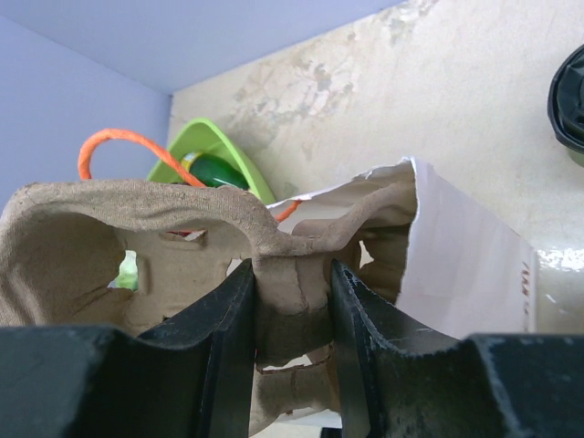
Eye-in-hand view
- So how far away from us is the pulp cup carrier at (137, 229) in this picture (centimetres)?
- Approximately 11.5 cm.
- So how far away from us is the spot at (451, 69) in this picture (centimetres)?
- Approximately 42.8 cm.
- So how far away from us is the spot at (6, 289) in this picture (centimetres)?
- Approximately 11.5 cm.
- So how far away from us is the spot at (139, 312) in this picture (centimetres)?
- Approximately 17.0 cm.
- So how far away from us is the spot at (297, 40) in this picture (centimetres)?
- Approximately 58.1 cm.
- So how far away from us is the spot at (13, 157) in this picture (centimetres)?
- Approximately 58.9 cm.
